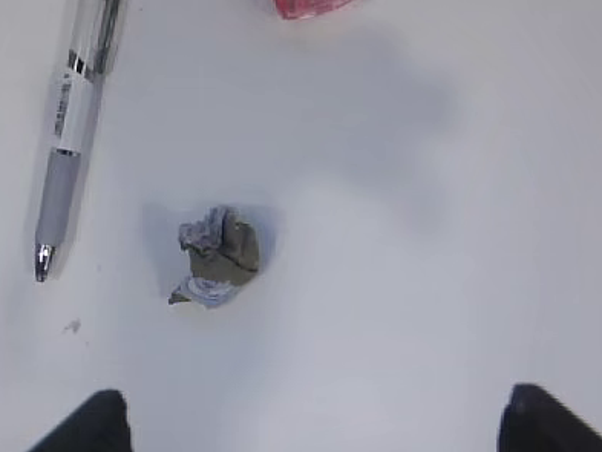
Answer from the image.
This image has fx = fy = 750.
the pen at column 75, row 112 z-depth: 31.5 centimeters
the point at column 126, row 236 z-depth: 32.4 centimeters
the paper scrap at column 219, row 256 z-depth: 29.7 centimeters
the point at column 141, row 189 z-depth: 32.3 centimeters
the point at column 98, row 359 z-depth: 32.5 centimeters
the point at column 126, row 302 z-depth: 32.4 centimeters
